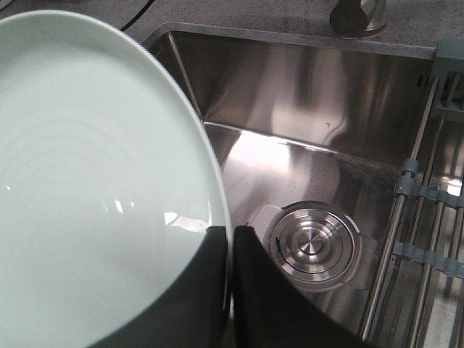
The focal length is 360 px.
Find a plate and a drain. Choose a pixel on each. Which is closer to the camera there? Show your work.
Plate: at (112, 191), depth ≈ 16.8 cm
Drain: at (313, 238), depth ≈ 51.5 cm
Comparison: 16.8 < 51.5
Closer: plate
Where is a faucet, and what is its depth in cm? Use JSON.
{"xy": [355, 18], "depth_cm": 39.0}
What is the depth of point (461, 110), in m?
0.417
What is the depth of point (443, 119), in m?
0.415
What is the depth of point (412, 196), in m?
0.330
